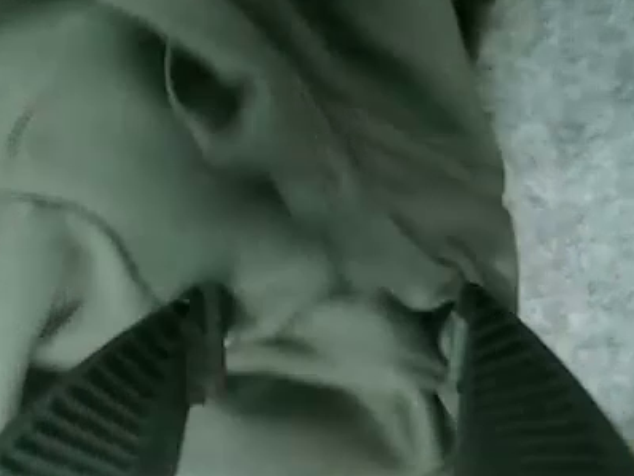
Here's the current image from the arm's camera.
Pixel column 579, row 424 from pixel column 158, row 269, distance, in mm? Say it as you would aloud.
sixty-five millimetres
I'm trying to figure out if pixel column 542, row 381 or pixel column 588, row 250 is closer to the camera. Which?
pixel column 542, row 381
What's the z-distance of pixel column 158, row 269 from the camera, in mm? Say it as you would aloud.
one hundred seventeen millimetres
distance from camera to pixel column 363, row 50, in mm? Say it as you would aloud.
one hundred nineteen millimetres
